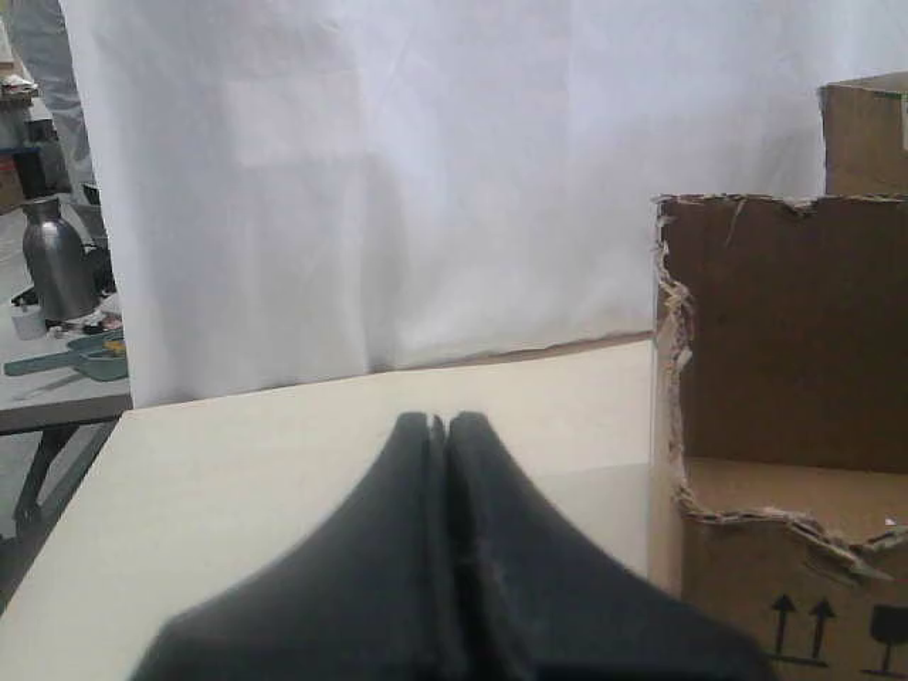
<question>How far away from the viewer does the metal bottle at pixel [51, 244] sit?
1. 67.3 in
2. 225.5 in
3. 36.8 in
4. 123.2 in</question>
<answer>3</answer>
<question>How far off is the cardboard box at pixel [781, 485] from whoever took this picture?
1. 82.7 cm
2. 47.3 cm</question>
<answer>2</answer>
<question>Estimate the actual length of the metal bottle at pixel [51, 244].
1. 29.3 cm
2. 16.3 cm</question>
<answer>2</answer>
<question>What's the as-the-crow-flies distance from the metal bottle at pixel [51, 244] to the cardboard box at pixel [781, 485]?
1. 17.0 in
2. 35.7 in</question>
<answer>2</answer>
